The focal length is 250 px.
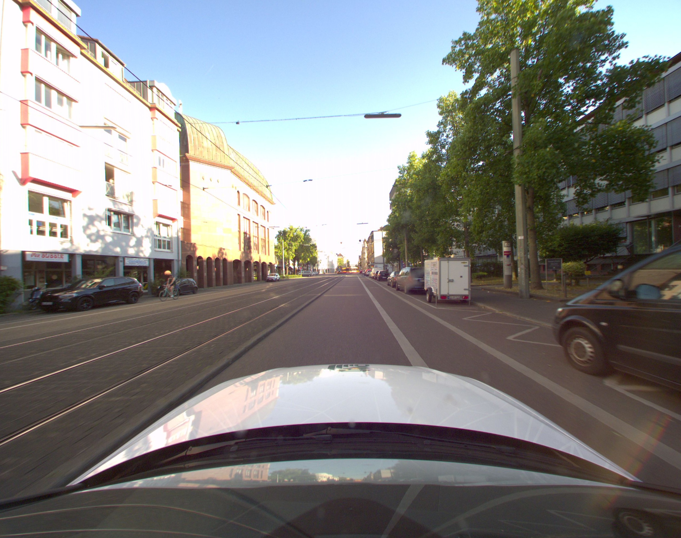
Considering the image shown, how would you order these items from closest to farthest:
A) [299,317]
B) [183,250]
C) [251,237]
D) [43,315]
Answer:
1. [299,317]
2. [43,315]
3. [183,250]
4. [251,237]

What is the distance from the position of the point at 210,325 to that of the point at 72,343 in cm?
280

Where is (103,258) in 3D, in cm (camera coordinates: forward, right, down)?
(2028, -1927, -73)

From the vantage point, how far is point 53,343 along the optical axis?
19.2ft

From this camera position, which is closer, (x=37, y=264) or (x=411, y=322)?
(x=411, y=322)

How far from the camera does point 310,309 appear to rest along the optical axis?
1020cm

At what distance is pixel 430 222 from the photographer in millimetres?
27564

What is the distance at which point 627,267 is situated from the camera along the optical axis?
10.7ft

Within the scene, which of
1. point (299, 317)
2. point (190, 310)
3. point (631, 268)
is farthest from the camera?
point (190, 310)

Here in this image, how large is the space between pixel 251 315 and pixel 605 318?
28.2 ft

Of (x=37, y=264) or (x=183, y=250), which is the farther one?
(x=183, y=250)

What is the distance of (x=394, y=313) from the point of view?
29.3 feet

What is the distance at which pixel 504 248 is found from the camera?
14.7 metres

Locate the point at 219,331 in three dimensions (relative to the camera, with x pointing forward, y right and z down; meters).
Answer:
(6.47, -3.19, 1.62)

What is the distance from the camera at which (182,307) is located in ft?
38.7

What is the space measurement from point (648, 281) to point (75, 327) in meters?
13.6

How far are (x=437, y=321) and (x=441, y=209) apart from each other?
600 inches

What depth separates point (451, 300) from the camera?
10549 mm

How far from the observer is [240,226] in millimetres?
38419

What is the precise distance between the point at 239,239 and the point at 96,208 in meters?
21.4

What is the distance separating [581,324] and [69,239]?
80.5 feet

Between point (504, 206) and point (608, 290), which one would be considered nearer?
point (608, 290)

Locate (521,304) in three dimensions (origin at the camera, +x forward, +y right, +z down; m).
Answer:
(9.99, 6.92, 1.43)
